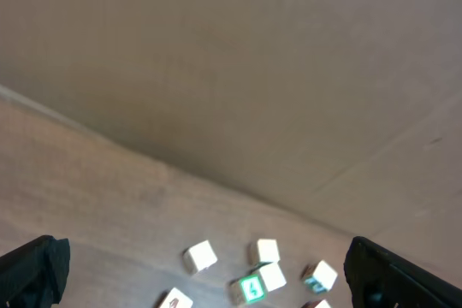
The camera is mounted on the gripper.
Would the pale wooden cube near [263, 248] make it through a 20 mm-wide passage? No.
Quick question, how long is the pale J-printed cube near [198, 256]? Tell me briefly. around 43 mm
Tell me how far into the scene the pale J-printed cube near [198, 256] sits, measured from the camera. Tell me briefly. Approximately 368 mm.
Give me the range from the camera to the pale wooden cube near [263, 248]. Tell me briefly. 402 mm from the camera.
